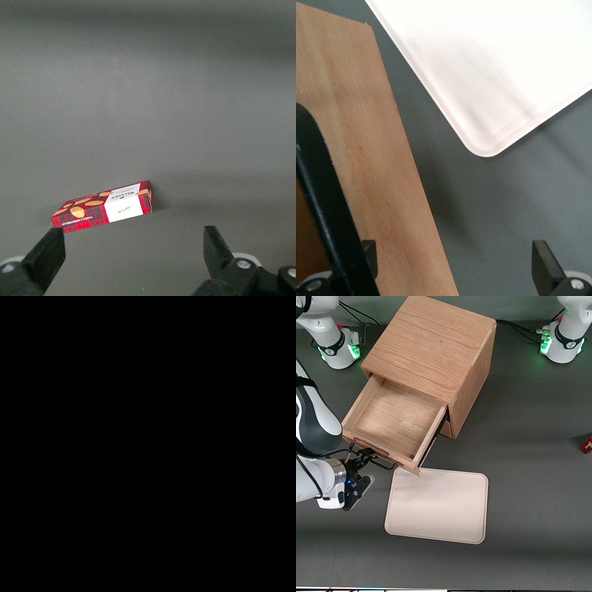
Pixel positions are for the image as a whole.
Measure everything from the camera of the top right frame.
(1) The handle @ 308,183 — depth, in inches? Tell me briefly.
Solution: About 4.1 inches from the camera.
(2) please estimate depth for the surface at 557,50
I need it in inches. Tell me briefly.
Solution: The surface at 557,50 sits about 11.3 inches away.
(3) Camera-to-surface at 425,160 range, in inches? Tell me briefly.
Solution: About 15.9 inches from the camera.
(4) What depth does the camera see the surface at 324,176 at, in inches? Tell me briefly.
Solution: The depth is 4.3 inches.
(5) Say the depth of the surface at 386,112. I need it in inches. Tell me briefly.
Solution: It's roughly 8.3 inches from the lens.
(6) quick check: the surface at 387,127 or the surface at 309,103 closer to cam? Tell me briefly.
Solution: The surface at 309,103, by the look of it.
(7) Find the real distance, not the image one, between the handle @ 308,183 and the surface at 425,160. I need it in inches. Tell me briefly.
Solution: Best guess: 11.9 inches.
(8) How far away from the viewer does the surface at 373,170 sit, in inches? Tell me briefly.
Solution: 7.2 inches, roughly.
